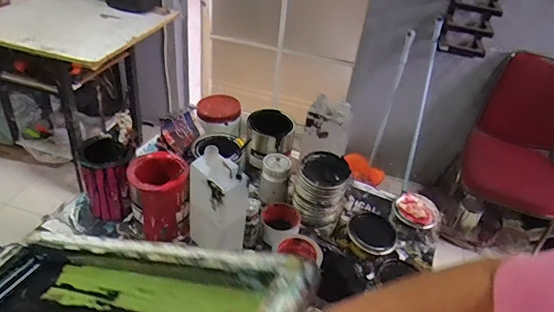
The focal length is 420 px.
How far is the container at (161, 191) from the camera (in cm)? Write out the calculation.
Edges: (158, 151), (157, 241)
Real span ≈ 17.7 cm
Apparent span = √((158 - 157)² + (241 - 151)²) = 90 px
Depth = focal length · real span / apparent span = 420 · 17.7 / 90 = 82.6 cm
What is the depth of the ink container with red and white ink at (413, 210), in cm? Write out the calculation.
Edges: (393, 201), (439, 220)
Real span ≈ 11.7 cm
Apparent span = √((439 - 393)² + (220 - 201)²) = 50 px
Depth = focal length · real span / apparent span = 420 · 11.7 / 50 = 98.3 cm
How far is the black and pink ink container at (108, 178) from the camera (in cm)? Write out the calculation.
Edges: (106, 135), (101, 220)
Real span ≈ 17.3 cm
Apparent span = √((106 - 101)² + (220 - 135)²) = 85 px
Depth = focal length · real span / apparent span = 420 · 17.3 / 85 = 85.5 cm
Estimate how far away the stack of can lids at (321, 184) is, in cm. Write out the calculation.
Edges: (321, 150), (321, 226)
Real span ≈ 16.1 cm
Apparent span = 226 - 150 = 76 px
Depth = focal length · real span / apparent span = 420 · 16.1 / 76 = 89.0 cm
